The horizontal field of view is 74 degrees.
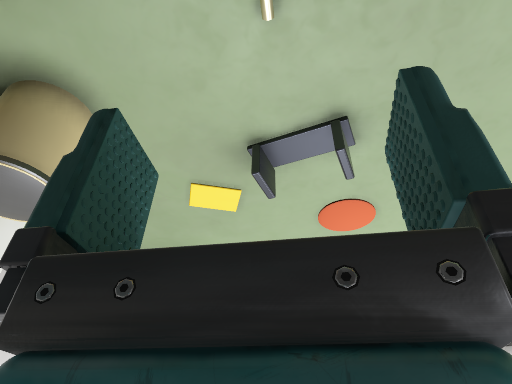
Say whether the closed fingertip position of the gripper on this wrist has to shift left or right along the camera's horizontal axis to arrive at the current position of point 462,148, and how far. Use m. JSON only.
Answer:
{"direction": "right", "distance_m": 0.049}

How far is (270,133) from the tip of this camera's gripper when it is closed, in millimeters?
334

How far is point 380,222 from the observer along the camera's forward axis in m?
0.625

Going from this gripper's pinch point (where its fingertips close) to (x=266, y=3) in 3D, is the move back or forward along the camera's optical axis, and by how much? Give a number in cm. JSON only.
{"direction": "forward", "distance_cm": 18.6}

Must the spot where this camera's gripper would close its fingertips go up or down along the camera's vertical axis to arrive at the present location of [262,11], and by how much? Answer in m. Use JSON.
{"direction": "up", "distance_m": 0.147}

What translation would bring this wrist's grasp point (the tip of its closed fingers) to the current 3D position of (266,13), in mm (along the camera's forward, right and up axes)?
(193, 9, 145)

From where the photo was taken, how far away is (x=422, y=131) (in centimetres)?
9.1

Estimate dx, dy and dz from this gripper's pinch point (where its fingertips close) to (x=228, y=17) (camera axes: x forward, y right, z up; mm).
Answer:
(208, -28, 149)

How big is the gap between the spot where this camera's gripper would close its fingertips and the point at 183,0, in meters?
0.262

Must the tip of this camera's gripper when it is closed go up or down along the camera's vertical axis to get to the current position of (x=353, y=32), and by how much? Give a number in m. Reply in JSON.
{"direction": "up", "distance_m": 0.139}

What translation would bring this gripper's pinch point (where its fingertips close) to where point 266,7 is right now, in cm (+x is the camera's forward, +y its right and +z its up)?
(18.9, 0.9, 14.8)

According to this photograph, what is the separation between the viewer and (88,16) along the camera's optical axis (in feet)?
1.113

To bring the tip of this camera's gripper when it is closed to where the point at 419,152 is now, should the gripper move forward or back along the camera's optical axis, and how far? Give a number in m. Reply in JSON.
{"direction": "back", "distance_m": 0.036}

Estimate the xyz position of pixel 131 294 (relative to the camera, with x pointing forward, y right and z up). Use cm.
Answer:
(6.7, -2.4, -2.0)

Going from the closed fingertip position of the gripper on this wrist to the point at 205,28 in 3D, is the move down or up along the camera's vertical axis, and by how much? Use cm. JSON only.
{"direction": "up", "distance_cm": 14.2}

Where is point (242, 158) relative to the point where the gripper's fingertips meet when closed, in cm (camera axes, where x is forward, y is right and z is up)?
(36.8, -2.1, 2.5)

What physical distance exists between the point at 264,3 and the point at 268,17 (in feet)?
0.043

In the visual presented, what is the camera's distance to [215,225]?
2.111 feet
